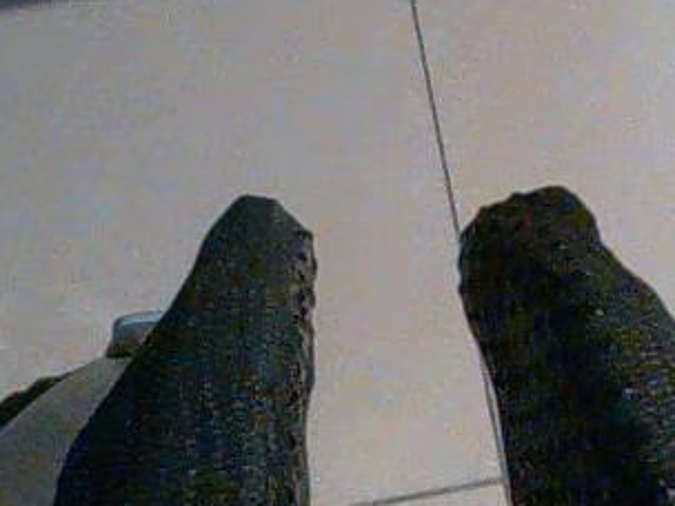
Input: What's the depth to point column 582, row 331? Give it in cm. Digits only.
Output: 7.3
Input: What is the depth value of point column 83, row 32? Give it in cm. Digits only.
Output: 60.2
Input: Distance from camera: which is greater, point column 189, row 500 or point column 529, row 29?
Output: point column 529, row 29
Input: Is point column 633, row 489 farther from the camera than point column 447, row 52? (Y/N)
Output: N.
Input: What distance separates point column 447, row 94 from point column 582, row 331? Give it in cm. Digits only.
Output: 54.5
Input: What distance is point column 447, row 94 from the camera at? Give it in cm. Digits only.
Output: 60.3
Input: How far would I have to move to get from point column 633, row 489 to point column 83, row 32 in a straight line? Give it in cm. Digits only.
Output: 59.7
